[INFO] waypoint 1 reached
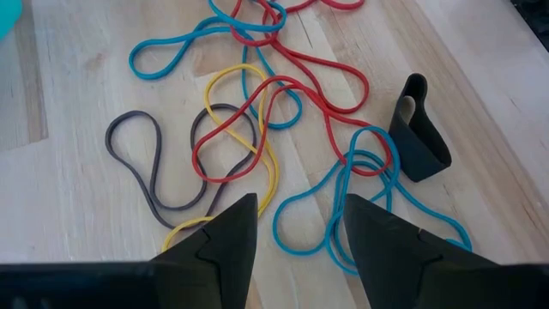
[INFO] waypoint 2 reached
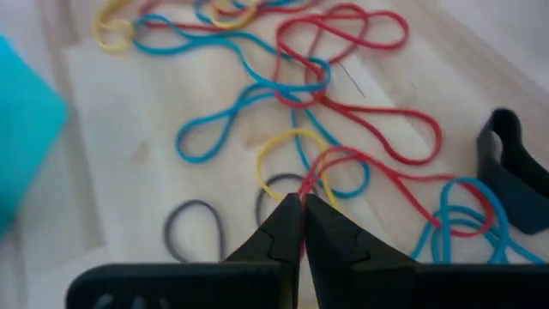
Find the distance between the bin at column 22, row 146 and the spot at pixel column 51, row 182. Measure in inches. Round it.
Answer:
1 inch.
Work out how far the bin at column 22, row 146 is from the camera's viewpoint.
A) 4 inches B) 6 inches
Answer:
B
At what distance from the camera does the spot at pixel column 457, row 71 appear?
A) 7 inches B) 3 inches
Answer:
A
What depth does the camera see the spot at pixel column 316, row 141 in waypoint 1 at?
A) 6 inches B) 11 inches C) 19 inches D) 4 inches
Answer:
A
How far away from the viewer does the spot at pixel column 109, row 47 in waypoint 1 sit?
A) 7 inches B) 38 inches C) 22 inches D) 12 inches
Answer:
A
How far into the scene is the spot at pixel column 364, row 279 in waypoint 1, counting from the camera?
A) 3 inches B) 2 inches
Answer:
A
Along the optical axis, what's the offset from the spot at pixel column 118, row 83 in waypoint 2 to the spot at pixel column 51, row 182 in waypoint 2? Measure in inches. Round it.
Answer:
-1 inch.
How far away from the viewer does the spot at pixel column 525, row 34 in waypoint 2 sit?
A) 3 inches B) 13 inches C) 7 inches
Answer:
C
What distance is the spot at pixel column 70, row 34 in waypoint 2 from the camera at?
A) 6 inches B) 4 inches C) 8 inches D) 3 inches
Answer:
C
